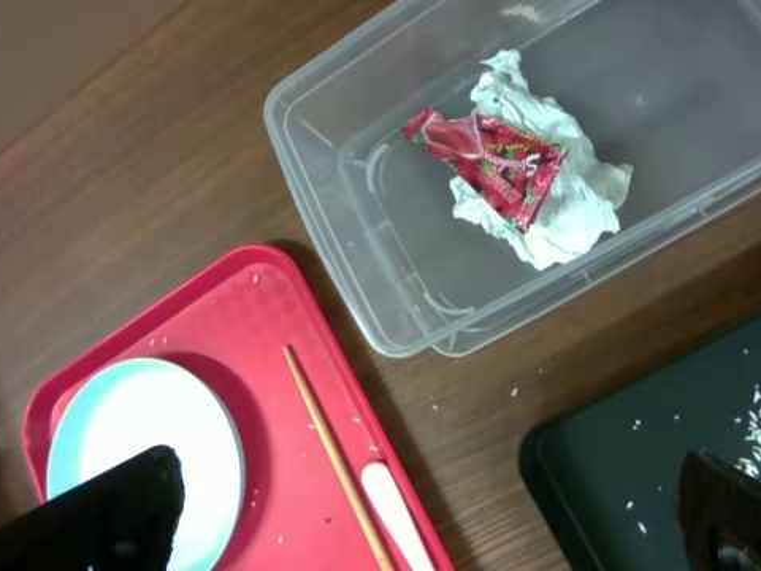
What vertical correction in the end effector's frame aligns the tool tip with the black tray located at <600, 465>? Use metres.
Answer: Go 0.174 m down.
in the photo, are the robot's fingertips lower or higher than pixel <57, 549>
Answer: In the photo, the robot's fingertips appear higher than pixel <57, 549>.
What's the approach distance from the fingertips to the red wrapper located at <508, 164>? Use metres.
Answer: Estimated 0.256 m.
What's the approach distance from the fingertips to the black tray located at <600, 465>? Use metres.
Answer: Estimated 0.183 m.
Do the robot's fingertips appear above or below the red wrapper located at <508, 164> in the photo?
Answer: The robot's fingertips appear below the red wrapper located at <508, 164> in the photo.
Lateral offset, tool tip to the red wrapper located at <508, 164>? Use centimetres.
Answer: About 4.9 cm right.
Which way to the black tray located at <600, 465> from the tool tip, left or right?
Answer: Right!
